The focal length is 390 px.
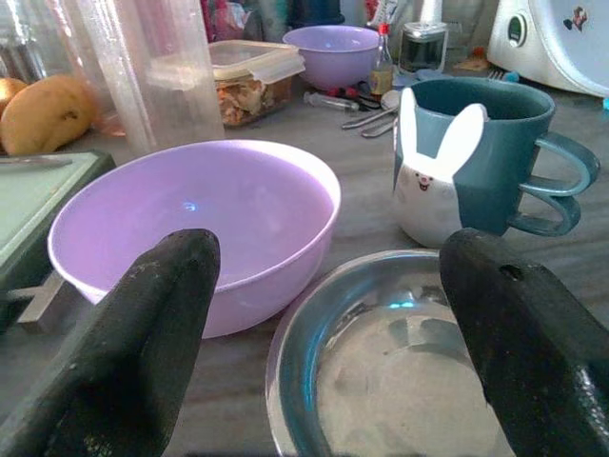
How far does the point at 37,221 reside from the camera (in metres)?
0.27

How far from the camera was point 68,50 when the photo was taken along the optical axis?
0.40 m

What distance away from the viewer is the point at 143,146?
322mm

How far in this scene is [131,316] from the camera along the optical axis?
0.06 meters

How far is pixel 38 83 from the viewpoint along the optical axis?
0.41m

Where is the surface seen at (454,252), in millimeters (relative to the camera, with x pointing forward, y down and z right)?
(93, 6, 35)

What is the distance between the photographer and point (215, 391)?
0.573ft

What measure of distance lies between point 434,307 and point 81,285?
0.542 ft

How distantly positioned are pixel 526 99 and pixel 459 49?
0.47m

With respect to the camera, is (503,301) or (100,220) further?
(100,220)

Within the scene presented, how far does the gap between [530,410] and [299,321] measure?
11.9 centimetres

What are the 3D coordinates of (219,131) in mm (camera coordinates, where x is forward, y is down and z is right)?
(353, -87, -85)

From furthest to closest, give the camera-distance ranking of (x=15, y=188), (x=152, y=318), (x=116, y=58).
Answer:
(x=15, y=188) > (x=116, y=58) > (x=152, y=318)

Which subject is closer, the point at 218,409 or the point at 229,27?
the point at 218,409

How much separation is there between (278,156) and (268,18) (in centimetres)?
45.3

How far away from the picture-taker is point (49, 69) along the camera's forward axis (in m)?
0.52

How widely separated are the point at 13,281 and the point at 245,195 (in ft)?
0.48

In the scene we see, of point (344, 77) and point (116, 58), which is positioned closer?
point (116, 58)

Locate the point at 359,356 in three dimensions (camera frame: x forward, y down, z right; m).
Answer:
(0.185, 0.063, 0.023)

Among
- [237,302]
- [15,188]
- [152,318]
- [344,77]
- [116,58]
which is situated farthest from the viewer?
[344,77]

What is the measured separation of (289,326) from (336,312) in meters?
0.03

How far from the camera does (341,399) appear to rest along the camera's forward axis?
16.9cm

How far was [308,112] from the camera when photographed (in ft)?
1.51
